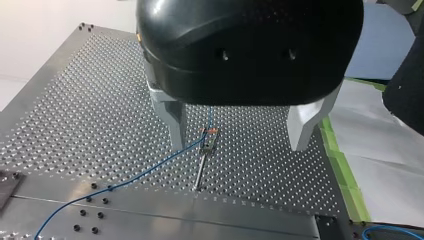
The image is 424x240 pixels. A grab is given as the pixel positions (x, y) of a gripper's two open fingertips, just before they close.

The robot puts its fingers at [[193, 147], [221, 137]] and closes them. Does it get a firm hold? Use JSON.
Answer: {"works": true}

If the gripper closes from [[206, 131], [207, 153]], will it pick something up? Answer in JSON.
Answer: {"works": true}

